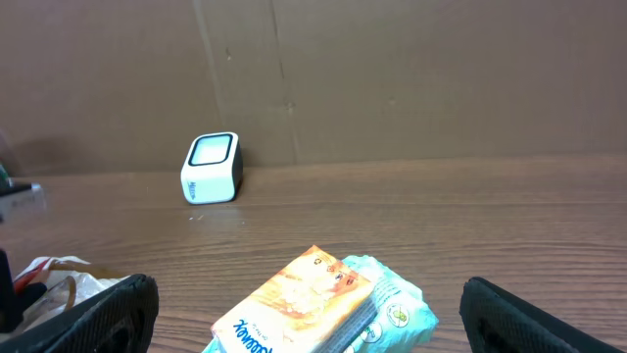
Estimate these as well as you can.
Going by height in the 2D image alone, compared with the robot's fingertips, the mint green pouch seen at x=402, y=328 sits lower.
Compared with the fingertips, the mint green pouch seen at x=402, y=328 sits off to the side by 1.9 inches right.
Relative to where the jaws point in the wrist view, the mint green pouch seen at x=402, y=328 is 2.8 inches down.
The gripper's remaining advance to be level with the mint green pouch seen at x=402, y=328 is 1.9 inches.
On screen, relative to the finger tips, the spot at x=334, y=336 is lower.
